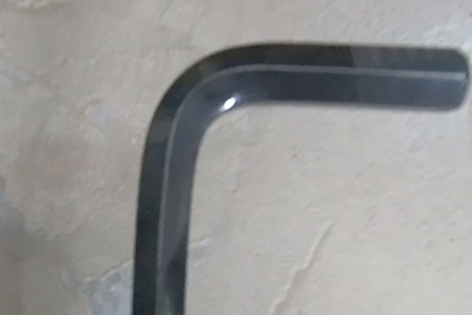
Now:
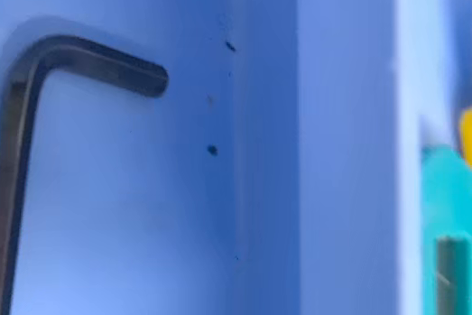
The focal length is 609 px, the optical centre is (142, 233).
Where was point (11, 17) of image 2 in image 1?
out of view
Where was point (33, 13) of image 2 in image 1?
out of view
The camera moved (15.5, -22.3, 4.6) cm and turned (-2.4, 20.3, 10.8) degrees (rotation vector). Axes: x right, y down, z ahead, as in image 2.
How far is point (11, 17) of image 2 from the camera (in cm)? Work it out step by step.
Match in image 1: out of view, so can't triangulate
Depth ≈ 15.7 cm
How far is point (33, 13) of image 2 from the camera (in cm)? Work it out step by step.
Match in image 1: out of view, so can't triangulate
Depth ≈ 16.0 cm
